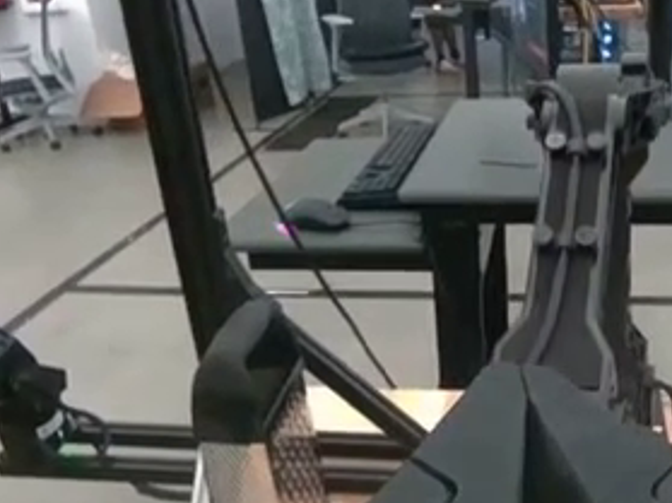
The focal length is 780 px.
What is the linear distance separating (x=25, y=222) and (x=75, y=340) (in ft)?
5.204

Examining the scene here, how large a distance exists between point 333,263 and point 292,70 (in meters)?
4.308

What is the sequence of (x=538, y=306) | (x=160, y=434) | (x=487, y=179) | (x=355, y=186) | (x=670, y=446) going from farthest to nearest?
(x=355, y=186) > (x=487, y=179) > (x=160, y=434) > (x=670, y=446) > (x=538, y=306)

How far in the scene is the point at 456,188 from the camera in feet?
3.771

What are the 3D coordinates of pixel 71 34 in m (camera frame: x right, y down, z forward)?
(-1.899, -1.584, 6.071)

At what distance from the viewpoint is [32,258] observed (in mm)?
3888

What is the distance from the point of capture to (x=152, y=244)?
3.869 m

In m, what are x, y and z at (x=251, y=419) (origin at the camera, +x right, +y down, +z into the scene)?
(-0.060, 0.125, 0.589)

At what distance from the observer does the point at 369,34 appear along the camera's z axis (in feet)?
16.739

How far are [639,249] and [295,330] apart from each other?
114.70 inches

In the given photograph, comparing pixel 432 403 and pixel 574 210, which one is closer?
pixel 574 210

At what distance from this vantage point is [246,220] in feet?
4.366

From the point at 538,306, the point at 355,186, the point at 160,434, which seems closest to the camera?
the point at 538,306

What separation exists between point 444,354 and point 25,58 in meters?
5.580

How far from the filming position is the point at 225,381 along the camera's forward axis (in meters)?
0.582

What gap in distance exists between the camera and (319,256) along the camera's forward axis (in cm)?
121.5

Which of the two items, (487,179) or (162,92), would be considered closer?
(162,92)

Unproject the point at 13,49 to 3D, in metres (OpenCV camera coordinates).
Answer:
(-2.289, -1.459, 6.046)

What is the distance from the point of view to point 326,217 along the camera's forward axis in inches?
50.27

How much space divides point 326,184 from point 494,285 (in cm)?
36.1

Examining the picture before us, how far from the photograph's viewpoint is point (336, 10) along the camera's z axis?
17.429ft

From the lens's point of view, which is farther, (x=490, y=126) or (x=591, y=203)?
(x=490, y=126)

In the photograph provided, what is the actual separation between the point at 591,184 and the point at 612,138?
0.114 feet
